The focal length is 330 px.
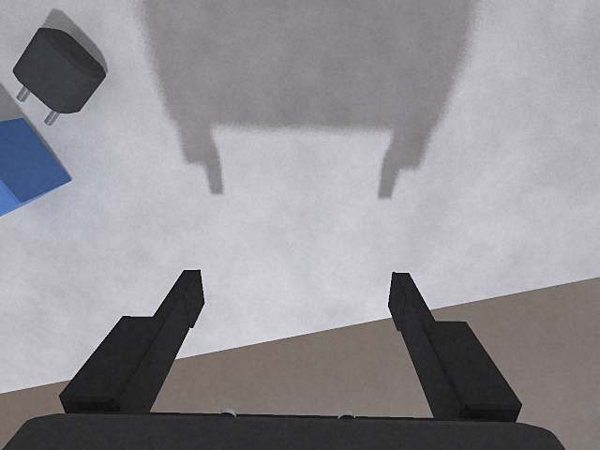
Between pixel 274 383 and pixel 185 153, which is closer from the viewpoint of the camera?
pixel 185 153

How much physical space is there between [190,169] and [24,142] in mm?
104

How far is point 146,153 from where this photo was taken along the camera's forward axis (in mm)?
227

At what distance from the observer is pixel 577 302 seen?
22.00 inches

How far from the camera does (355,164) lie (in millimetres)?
224

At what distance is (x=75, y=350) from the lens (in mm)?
311

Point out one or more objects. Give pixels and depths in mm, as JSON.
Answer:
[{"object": "plug", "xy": [57, 72], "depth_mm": 183}]

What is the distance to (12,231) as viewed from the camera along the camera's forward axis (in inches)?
10.15

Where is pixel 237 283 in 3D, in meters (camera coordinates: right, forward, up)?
(-0.051, 0.270, -0.048)

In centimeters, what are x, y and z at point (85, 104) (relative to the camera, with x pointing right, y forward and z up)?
(-14.0, 21.4, 7.9)

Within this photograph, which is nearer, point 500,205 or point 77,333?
point 500,205

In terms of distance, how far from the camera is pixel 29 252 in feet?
0.872

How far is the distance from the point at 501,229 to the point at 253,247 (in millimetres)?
185

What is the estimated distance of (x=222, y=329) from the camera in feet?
0.960

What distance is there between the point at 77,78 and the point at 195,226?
0.115 m

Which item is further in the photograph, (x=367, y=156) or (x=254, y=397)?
(x=254, y=397)

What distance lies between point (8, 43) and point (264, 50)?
0.157 m

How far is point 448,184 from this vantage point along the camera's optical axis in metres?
0.227
